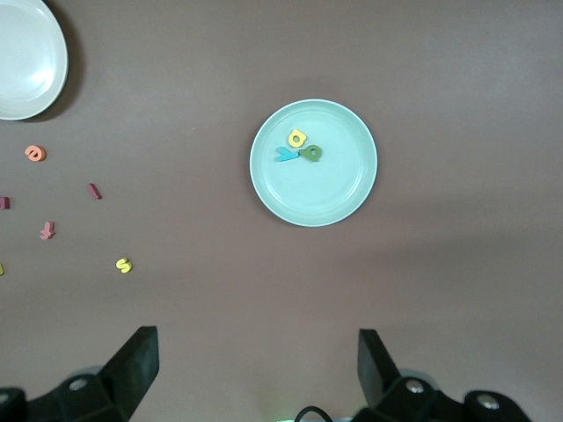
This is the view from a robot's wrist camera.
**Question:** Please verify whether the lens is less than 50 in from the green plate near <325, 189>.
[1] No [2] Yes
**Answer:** 2

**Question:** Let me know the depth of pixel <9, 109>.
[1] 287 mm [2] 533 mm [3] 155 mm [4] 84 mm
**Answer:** 2

